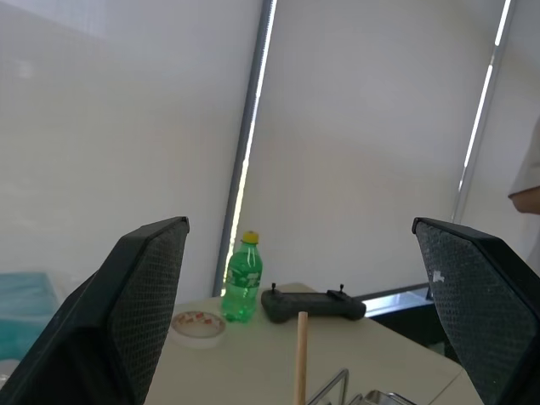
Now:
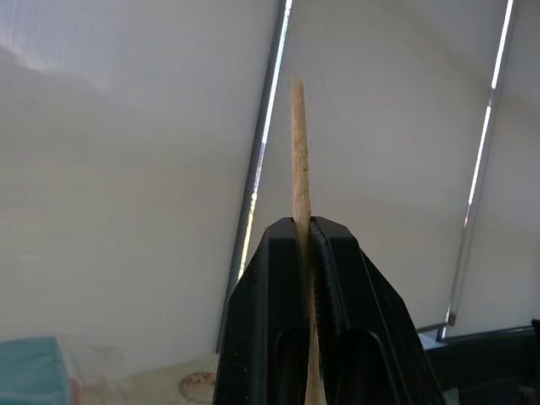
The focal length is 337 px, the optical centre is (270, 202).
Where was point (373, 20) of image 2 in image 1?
out of view
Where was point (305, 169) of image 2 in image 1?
moved
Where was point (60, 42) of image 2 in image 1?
out of view
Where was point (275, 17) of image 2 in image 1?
out of view
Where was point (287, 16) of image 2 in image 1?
out of view
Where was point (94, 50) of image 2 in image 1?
out of view
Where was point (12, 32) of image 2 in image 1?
out of view
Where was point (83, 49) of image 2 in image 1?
out of view
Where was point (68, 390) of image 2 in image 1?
hidden
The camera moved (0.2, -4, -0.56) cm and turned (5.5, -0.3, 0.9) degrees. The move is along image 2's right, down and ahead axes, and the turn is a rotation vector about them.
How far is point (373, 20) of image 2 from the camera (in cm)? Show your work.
In image 1: out of view, so can't triangulate
Depth ≈ 83.2 cm
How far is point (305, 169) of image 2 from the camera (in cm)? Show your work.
In image 1: it moved, so can't triangulate
Depth ≈ 10.3 cm
